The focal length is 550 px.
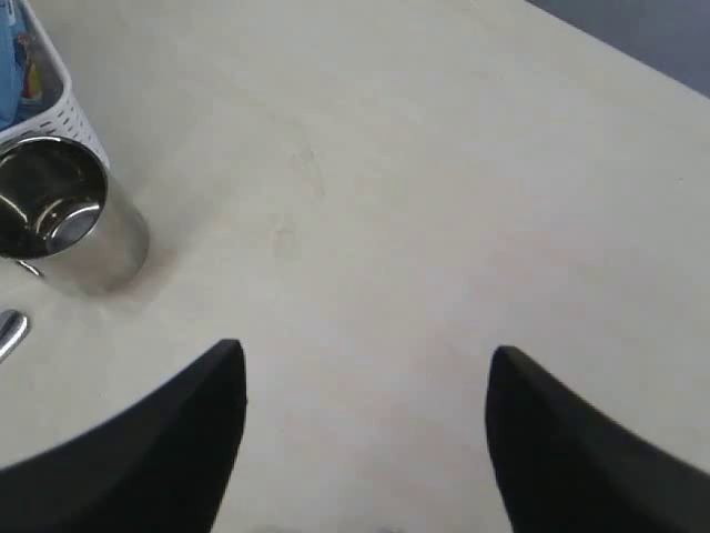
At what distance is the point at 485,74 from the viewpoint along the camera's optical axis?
0.405 metres

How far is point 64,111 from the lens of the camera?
0.929 feet

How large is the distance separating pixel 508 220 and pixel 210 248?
0.198 meters

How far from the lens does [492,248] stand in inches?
14.23

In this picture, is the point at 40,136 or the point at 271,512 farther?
the point at 271,512

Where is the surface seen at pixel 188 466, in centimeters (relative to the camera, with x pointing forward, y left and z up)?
(8.5, 2.5, -3.4)

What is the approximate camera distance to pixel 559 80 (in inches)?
16.03

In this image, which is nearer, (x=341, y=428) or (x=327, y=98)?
(x=341, y=428)

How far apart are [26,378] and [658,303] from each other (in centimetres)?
38.9

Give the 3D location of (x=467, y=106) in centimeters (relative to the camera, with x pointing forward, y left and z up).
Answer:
(39.6, -8.3, 9.9)

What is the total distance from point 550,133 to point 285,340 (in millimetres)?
235

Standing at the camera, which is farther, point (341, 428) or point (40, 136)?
point (341, 428)

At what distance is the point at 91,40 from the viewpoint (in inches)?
15.67

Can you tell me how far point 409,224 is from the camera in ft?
1.194

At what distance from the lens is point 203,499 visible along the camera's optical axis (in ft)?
0.309

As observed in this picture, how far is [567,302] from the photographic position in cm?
35.2

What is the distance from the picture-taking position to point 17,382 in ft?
1.046

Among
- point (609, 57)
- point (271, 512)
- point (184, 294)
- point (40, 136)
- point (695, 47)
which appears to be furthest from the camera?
point (695, 47)

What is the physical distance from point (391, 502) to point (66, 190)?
0.253m

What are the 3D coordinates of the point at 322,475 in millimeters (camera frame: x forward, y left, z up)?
(312, 18, -132)

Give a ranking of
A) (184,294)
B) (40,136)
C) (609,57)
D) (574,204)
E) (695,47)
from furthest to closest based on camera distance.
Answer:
(695,47) → (609,57) → (574,204) → (184,294) → (40,136)

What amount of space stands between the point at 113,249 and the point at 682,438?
1.132 feet
